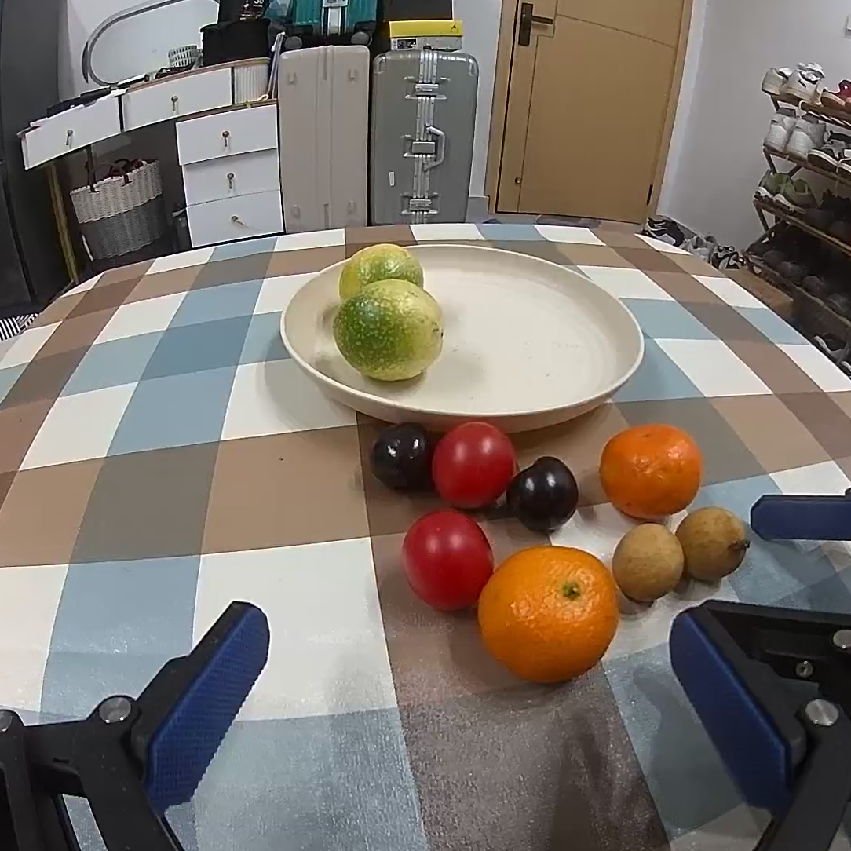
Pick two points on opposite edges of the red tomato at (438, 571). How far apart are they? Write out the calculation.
True span ~ 3.4 cm
Endpoints: (422, 600), (469, 518)
Span in the image = sqrt((469 - 422)**2 + (600 - 518)**2) = 95 px
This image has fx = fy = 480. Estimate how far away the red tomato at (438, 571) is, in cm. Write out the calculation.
Depth = focal length * true span / span in the image = 480 * 3.4 / 95 = 17.2 cm
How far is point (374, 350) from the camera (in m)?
0.25
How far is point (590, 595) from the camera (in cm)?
15.2
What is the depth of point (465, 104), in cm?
143.9
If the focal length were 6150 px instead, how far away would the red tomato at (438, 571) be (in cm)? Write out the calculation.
Depth = focal length * true span / span in the image = 6150 * 3.4 / 95 = 220.1 cm
